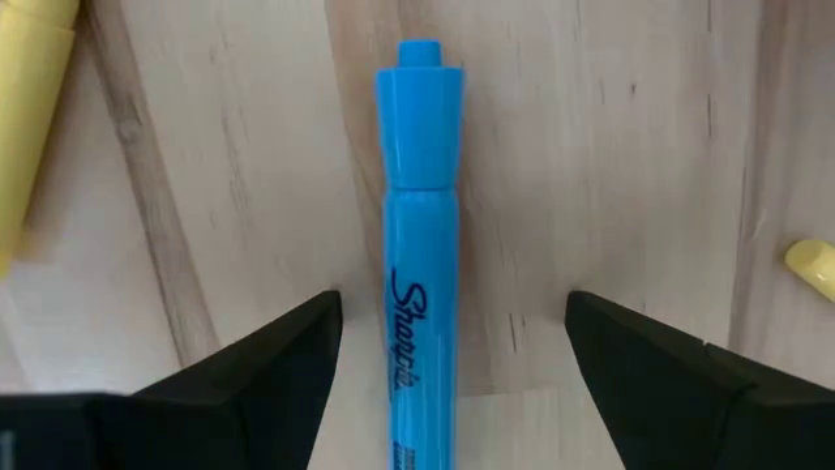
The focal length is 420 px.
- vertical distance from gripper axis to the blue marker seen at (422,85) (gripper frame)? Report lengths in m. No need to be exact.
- Up: 0.06 m.
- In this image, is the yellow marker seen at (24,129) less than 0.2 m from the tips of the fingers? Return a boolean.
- True
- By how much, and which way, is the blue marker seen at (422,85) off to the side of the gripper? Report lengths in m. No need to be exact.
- Left: 0.01 m.
